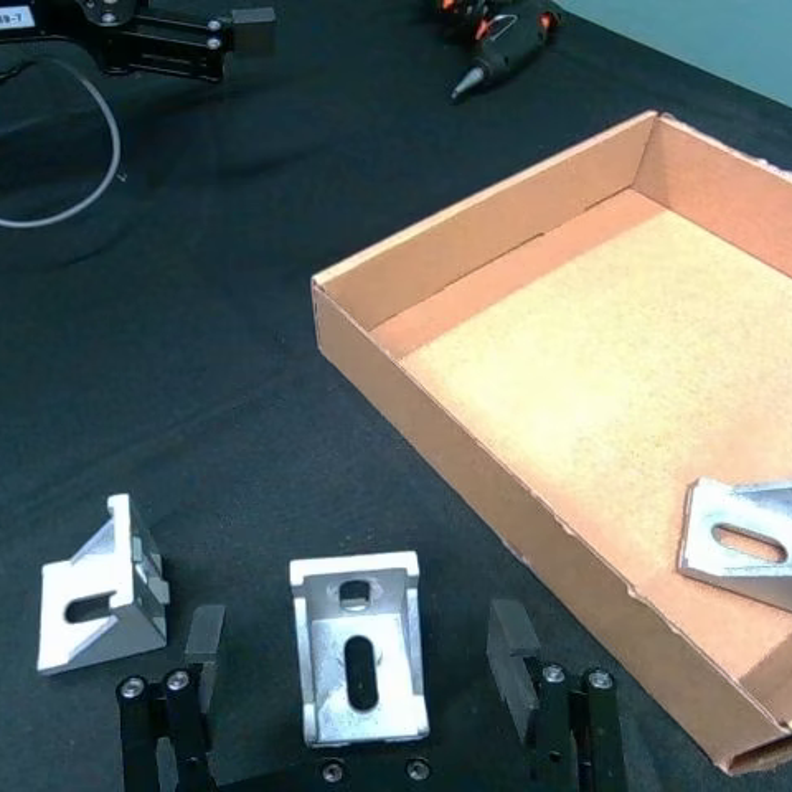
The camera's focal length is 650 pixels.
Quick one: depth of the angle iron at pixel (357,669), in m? 0.192 meters.
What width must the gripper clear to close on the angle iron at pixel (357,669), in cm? About 3.4 centimeters, judging by the image.
